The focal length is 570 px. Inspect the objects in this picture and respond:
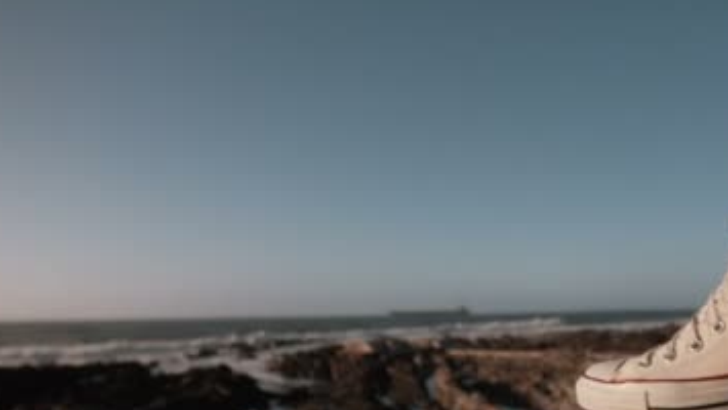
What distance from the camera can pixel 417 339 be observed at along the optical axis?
28.6 meters

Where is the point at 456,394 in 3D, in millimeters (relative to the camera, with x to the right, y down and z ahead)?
(1705, 3515, 10164)

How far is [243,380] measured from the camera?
42.8 feet

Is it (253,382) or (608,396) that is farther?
(253,382)

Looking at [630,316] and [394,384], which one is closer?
[394,384]

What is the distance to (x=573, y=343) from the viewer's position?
20.3 metres

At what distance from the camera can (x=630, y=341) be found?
19149 mm

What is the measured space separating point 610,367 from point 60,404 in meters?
13.0

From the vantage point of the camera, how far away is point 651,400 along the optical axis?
746 millimetres

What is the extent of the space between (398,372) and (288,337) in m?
21.1

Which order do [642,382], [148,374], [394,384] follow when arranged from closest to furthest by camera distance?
[642,382]
[394,384]
[148,374]

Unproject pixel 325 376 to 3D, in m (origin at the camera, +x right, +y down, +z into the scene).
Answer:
(-1.06, 4.92, 16.35)

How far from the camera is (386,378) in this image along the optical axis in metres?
13.8

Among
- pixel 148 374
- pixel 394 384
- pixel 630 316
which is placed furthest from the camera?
pixel 630 316

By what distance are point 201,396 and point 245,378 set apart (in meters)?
2.50

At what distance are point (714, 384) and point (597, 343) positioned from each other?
20.8 m

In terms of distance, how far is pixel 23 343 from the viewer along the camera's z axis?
34.0 m

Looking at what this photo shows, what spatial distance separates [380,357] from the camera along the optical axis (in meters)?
18.0

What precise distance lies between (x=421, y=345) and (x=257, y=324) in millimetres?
32614

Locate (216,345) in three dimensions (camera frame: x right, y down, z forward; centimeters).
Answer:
(-713, 708, 2947)

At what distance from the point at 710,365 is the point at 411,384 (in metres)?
12.7

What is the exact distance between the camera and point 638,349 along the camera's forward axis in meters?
17.3

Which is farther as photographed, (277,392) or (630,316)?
(630,316)
